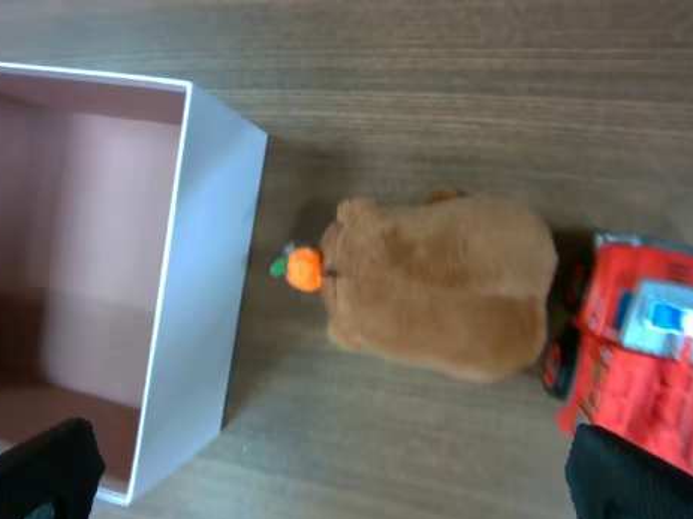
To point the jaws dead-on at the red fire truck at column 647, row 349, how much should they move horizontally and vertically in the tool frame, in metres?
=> The in-plane displacement from the gripper axis to the red fire truck at column 647, row 349 amounts to 0.123 metres to the right and 0.036 metres down.
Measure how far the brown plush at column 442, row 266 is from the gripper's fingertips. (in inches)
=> The distance separating the brown plush at column 442, row 266 from the fingertips is 4.4 inches.
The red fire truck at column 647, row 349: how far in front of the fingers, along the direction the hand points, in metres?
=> For the fingertips to be even with the red fire truck at column 647, row 349, the arm must advance 0.087 metres.
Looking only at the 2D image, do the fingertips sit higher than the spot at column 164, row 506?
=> Yes.
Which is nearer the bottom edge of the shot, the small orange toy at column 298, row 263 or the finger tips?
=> The finger tips are closer to the bottom edge than the small orange toy at column 298, row 263.
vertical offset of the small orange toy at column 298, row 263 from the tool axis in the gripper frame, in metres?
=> The up/down offset of the small orange toy at column 298, row 263 from the tool axis, in the tool frame, is 0.028 metres down.
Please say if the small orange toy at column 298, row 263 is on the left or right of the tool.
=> Relative to the end effector, the small orange toy at column 298, row 263 falls on the left.
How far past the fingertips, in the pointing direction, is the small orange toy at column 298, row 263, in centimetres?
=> The axial distance from the jaws to the small orange toy at column 298, row 263 is 14.9 centimetres.
